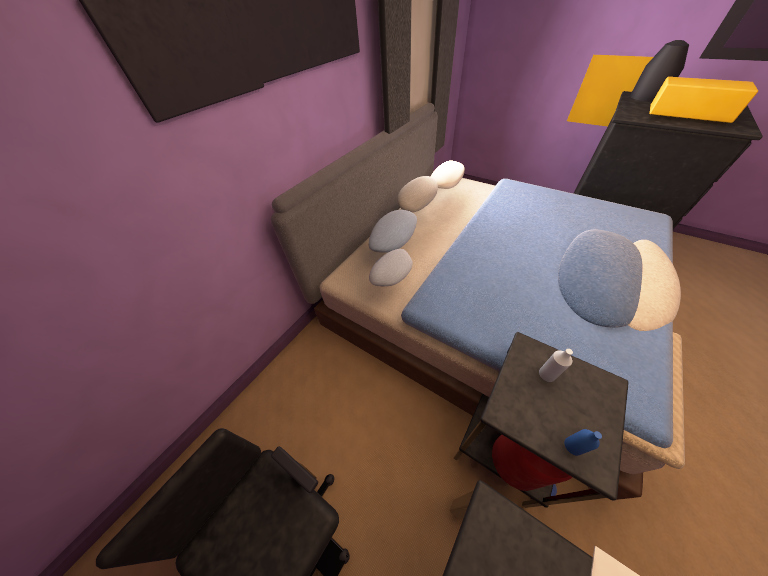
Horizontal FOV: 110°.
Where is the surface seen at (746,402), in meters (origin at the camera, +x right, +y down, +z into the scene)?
(2.459, 0.777, 1.836)

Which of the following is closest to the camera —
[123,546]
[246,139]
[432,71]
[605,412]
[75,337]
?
[123,546]

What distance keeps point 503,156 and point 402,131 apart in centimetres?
186.2

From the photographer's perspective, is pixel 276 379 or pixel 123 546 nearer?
pixel 123 546

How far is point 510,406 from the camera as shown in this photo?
3.574 feet

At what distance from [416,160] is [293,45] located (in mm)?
1468

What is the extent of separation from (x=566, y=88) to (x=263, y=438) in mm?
4160

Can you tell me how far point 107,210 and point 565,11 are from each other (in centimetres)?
373.5

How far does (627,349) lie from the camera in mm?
1397

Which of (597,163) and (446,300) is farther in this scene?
(597,163)

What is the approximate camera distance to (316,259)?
1.98 metres

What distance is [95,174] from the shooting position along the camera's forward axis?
1.02m

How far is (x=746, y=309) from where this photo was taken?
2.31 meters

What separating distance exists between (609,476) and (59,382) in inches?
86.81

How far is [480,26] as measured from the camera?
2802 mm

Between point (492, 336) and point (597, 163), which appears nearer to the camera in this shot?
point (492, 336)

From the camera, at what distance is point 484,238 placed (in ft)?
6.67

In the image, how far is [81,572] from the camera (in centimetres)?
147.5

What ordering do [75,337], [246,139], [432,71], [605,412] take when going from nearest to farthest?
[605,412] → [75,337] → [246,139] → [432,71]

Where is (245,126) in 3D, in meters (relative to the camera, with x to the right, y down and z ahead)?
(-0.717, -0.836, 1.401)

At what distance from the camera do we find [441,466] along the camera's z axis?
1697 millimetres

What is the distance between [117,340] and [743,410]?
12.308 feet

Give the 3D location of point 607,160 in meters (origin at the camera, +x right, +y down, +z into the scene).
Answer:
(1.806, -1.030, 2.188)
